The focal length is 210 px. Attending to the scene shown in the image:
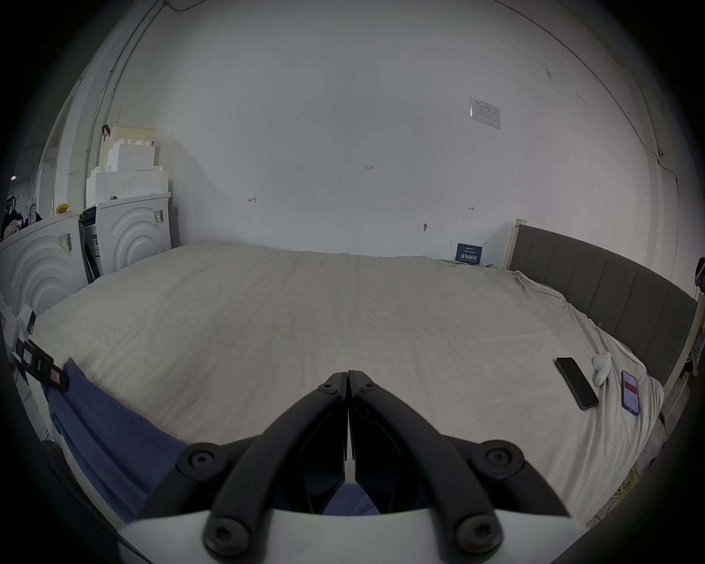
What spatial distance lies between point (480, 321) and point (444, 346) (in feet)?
0.590

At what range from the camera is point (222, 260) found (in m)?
0.759

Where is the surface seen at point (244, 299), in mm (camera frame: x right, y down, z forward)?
(-279, 43, 492)

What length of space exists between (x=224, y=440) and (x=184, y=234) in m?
1.474

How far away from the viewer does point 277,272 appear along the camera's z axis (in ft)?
2.284

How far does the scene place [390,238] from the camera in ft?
3.666

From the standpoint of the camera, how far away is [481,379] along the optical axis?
0.993ft

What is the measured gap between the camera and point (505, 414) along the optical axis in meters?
0.228

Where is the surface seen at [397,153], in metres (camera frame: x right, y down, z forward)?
(0.235, -0.678, 0.951)

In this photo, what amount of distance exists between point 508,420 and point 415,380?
0.573 ft

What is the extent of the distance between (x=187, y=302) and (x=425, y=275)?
2.649ft

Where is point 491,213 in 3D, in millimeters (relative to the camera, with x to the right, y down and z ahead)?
(840, -420, 1039)

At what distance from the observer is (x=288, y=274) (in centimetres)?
69.0

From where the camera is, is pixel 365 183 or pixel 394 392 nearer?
pixel 394 392

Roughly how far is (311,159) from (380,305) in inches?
34.60

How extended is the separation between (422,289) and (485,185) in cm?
87.0

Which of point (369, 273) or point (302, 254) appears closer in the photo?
point (369, 273)

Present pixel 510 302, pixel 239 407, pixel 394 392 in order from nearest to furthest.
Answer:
pixel 239 407, pixel 394 392, pixel 510 302

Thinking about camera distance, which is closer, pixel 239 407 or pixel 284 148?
pixel 239 407

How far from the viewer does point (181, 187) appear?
994 mm

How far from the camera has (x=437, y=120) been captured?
0.865m

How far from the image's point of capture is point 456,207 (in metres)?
1.043

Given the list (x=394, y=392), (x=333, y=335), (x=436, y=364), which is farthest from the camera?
(x=333, y=335)
